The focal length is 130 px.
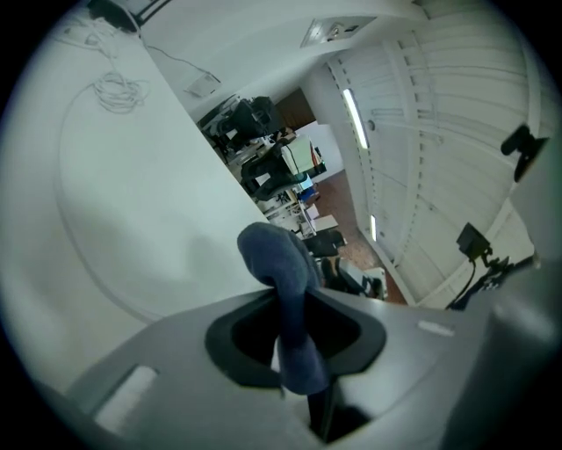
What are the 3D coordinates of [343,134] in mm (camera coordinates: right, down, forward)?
(1448, -2301, 2881)

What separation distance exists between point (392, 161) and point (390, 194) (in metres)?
0.943

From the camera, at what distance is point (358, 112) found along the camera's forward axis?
1.736 metres

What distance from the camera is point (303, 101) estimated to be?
346.6 cm

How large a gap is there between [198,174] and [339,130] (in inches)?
151.40

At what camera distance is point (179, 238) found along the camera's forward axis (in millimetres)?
140

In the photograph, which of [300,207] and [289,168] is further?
[300,207]

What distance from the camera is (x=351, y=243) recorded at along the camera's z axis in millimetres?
5029

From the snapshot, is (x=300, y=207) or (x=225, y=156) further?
(x=300, y=207)

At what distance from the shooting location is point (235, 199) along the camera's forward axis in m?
0.328

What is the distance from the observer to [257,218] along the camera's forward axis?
402 mm

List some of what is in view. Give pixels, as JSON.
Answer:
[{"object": "cloth", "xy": [271, 254]}]

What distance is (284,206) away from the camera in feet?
7.167

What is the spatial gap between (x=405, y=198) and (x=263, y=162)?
2924mm

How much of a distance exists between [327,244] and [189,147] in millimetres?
1844

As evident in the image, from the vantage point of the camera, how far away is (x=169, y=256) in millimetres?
117

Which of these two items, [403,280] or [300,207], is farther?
[403,280]

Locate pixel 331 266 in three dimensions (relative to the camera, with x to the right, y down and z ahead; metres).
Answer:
(0.075, 0.073, 0.212)
